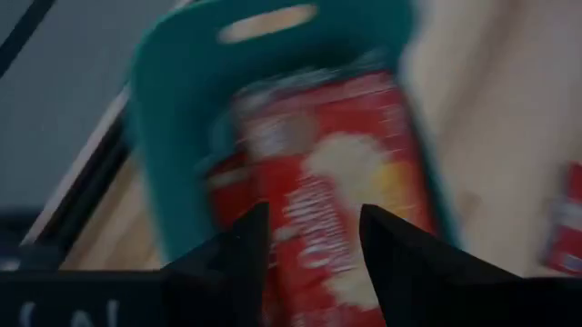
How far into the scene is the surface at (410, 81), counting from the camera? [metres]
The camera is 0.275m from the surface at (410, 81).
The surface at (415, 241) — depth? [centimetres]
Close to 7.3cm.
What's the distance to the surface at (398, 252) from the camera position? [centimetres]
Roughly 7.5cm.
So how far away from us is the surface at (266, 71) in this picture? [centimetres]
22.4cm or so.
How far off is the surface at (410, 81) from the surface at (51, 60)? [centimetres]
Best guess: 116.5cm.
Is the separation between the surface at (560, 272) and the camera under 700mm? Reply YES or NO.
YES
